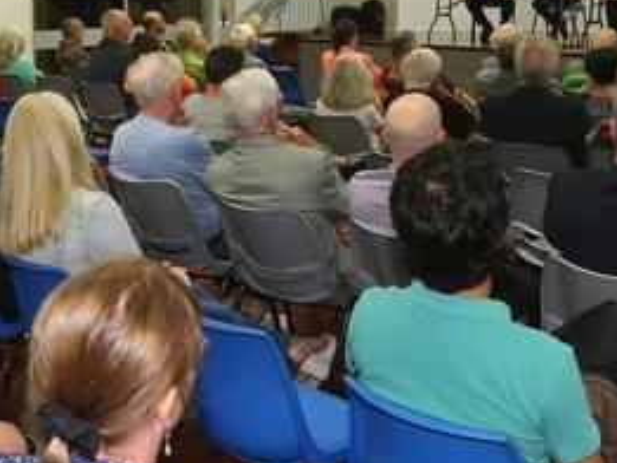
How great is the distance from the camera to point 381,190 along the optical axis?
11.3 feet

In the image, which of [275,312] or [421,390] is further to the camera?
[275,312]

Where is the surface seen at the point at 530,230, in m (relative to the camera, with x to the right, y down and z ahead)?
(0.78, -0.01, 3.67)

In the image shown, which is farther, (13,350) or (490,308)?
(13,350)

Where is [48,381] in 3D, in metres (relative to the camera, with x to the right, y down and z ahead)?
(-0.32, 0.18, 1.24)

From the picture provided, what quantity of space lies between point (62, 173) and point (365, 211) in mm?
1052

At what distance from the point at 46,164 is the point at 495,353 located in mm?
1602

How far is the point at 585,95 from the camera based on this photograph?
589 centimetres

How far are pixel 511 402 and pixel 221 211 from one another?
203cm

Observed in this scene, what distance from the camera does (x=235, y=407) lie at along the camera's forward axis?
91.0 inches

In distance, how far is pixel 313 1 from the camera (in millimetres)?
14737

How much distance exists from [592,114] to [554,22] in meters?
6.86

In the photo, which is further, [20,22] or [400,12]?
[400,12]

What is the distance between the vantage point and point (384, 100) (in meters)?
6.78

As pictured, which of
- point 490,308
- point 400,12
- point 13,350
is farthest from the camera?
point 400,12

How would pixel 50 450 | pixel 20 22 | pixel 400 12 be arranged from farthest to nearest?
pixel 400 12
pixel 20 22
pixel 50 450

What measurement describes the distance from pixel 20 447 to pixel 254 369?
0.55 meters

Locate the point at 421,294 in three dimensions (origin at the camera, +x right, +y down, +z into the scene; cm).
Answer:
(21, 12, 194)

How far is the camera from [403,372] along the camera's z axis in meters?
1.97

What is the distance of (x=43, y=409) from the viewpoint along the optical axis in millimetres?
1215

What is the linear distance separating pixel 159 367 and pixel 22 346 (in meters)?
2.39

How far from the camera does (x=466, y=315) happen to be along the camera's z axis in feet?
6.11

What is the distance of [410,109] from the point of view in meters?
3.38
